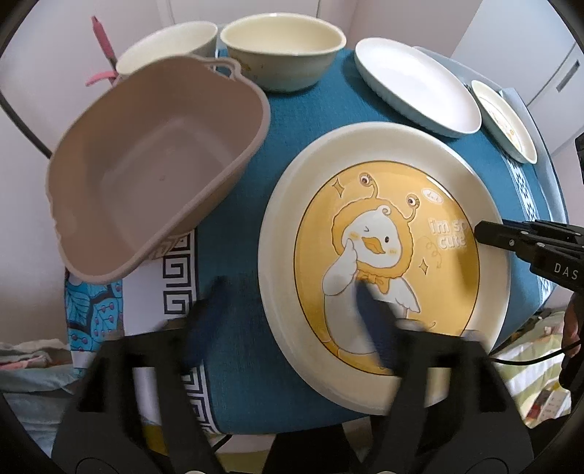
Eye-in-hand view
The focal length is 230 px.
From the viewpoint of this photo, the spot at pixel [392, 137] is 16.1 cm away.
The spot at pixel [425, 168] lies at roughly 17.0 cm from the camera.
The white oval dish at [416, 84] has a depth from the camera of 22.9 cm.
